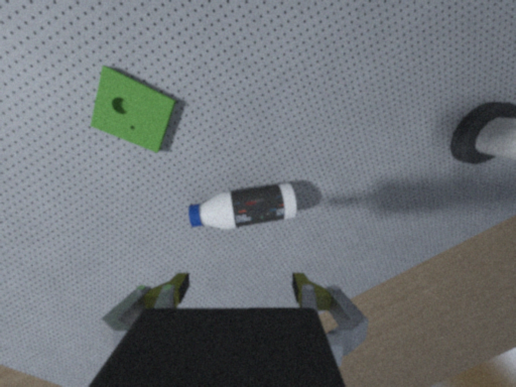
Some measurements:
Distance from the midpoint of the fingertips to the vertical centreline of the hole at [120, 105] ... 14.8 centimeters
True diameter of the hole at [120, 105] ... 1.6 centimeters
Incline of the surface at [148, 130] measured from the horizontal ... 0°
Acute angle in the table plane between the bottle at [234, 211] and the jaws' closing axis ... 5°
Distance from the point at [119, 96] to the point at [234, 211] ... 17.0 centimeters
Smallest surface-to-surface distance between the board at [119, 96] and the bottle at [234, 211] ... 7.3 centimeters
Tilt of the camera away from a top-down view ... 28°
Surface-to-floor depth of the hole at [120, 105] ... 0.7 centimeters
